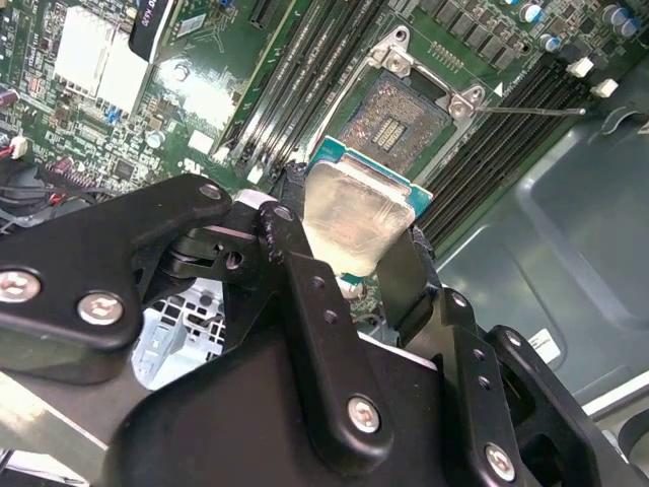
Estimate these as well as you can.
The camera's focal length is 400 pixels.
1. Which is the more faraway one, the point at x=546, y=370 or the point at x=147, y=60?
point at x=147, y=60
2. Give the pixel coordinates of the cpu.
x=357, y=213
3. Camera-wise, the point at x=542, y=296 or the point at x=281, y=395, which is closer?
point at x=281, y=395
